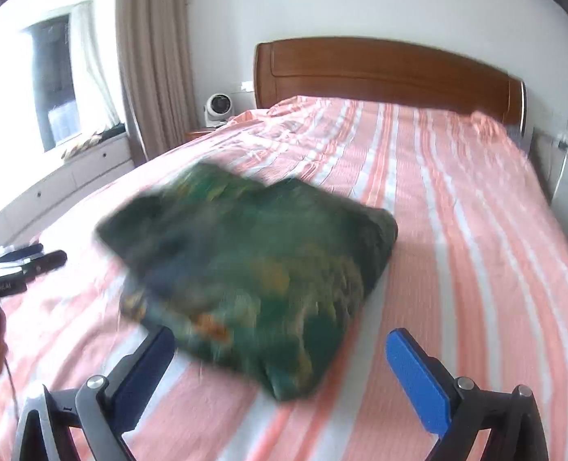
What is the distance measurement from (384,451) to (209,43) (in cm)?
244.9

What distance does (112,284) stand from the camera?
28.0 centimetres

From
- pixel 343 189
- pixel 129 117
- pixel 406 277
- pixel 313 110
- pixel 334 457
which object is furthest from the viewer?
pixel 129 117

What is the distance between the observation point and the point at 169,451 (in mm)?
139

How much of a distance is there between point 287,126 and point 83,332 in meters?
1.079

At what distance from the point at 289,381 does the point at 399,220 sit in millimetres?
363

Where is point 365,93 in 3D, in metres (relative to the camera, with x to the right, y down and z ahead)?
(0.494, -0.849, 1.317)

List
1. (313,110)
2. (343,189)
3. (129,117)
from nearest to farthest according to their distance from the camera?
(343,189), (313,110), (129,117)

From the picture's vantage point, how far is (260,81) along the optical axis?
1.594m

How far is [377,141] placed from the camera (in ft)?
3.036

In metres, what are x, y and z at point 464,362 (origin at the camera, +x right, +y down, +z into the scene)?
(0.203, 0.141, 0.197)

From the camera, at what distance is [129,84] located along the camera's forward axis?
1.366 metres

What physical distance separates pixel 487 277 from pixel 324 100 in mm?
1339

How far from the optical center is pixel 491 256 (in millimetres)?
337

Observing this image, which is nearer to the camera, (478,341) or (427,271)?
(478,341)

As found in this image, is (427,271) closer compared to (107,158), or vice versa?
(427,271)

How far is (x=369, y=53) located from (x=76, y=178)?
207.9 cm

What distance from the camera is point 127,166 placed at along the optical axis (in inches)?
66.14

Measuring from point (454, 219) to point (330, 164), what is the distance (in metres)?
0.361

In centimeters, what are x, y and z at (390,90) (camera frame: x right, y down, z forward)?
(63.6, -85.1, 124.2)

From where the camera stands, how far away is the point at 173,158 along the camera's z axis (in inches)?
28.65

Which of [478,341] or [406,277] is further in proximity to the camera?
[406,277]

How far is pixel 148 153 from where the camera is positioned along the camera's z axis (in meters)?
1.730
